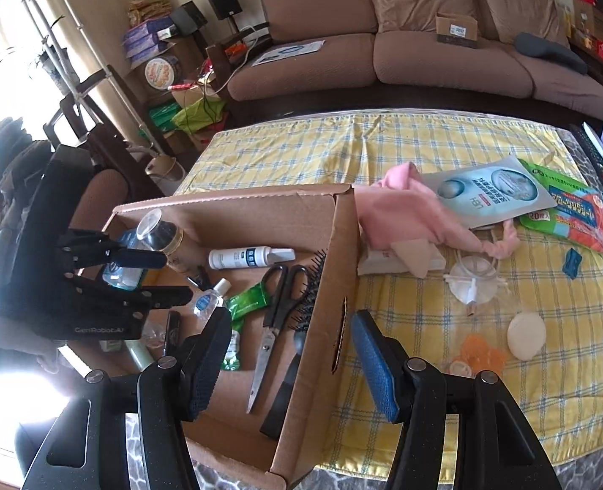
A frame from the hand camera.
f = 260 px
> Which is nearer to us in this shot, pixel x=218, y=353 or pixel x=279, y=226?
Pixel x=218, y=353 is nearer the lens.
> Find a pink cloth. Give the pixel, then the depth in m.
x=407, y=213, 0.233 meters
